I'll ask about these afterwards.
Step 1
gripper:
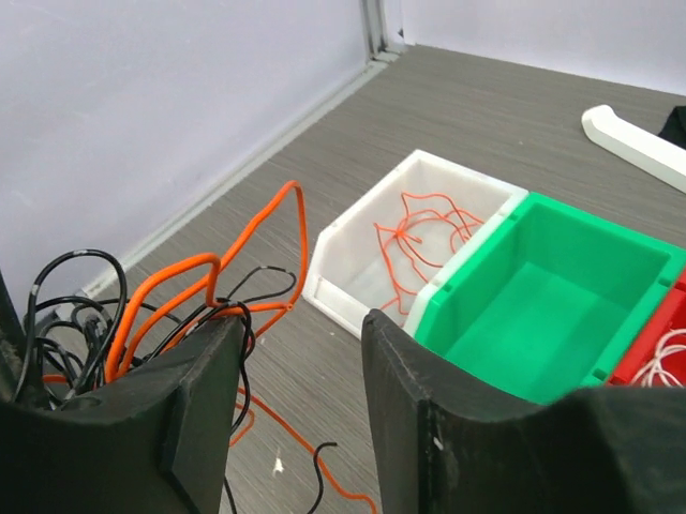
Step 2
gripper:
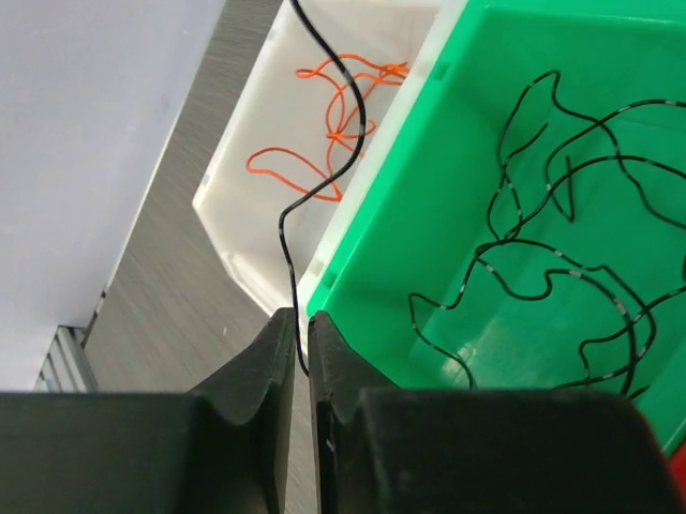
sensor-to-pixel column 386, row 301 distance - 20.9 cm
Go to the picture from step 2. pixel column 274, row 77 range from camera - 25.6 cm
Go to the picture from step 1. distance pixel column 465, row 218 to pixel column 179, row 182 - 41.8 cm
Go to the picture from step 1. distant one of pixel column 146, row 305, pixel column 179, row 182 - pixel column 179, row 182
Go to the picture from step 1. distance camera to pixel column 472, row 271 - 36.3 cm
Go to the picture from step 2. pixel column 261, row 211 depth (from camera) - 29.4 cm
